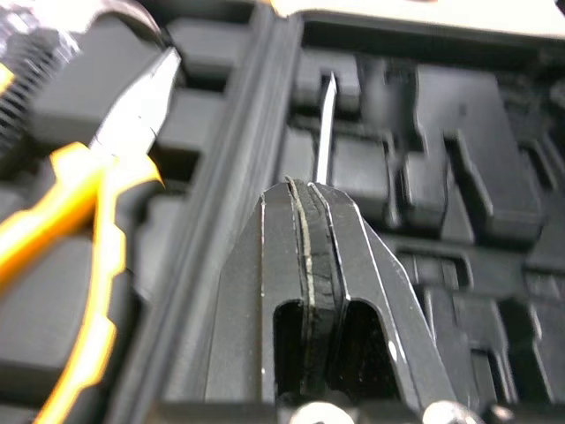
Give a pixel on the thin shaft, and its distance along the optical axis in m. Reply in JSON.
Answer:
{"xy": [326, 123], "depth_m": 0.146}

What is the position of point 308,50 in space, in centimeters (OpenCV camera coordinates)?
(1.3, -8.7, 18.5)

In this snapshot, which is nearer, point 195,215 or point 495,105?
point 195,215

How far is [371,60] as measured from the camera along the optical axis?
0.184 metres

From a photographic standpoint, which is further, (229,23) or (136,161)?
(229,23)

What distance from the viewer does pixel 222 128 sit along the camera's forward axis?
13.6 cm

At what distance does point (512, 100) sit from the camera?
0.171 metres

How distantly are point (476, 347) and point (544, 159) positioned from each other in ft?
0.304

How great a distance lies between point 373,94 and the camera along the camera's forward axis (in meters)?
0.167

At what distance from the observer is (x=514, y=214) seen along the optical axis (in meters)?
0.119

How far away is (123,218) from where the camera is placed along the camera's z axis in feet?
0.342

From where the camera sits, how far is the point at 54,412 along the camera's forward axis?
0.078 meters

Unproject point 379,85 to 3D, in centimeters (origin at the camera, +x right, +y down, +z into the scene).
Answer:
(4.8, -6.3, 17.2)

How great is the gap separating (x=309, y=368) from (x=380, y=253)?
0.080 feet

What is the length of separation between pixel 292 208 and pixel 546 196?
0.379ft

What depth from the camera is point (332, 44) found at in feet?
0.620

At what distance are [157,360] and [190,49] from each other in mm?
156
